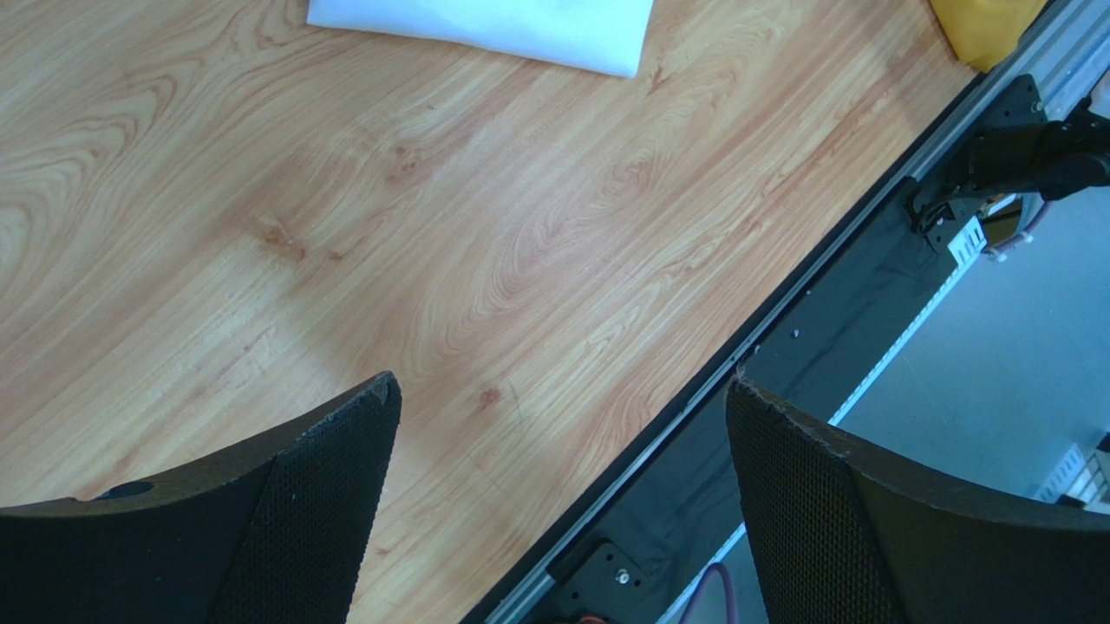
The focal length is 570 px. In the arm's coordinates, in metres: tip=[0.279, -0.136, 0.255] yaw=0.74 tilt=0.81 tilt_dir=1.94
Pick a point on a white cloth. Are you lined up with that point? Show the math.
White cloth: at (579, 33)
Going straight down, the gripper lands at: (431, 299)
Offset right in the picture: about 0.098 m
Offset up in the picture: about 0.179 m
Picture right, in the arm's axes = (cos(yaw), sin(yaw)) = (cos(0.74), sin(0.74)) = (0.738, 0.674)
Picture up, in the arm's axes = (-sin(yaw), cos(yaw)) = (-0.674, 0.738)
Move = offset right * picture right + offset up * picture up = 0.098 * (0.738, 0.674) + 0.179 * (-0.674, 0.738) = (-0.048, 0.198) m
Goal = tip + move = (0.279, -0.136) + (-0.048, 0.198) = (0.231, 0.062) m
Distance to move = sqrt((-0.048)^2 + 0.198^2) = 0.204 m
Lined up (within 0.02 m)? 0.204 >= 0.02, so no
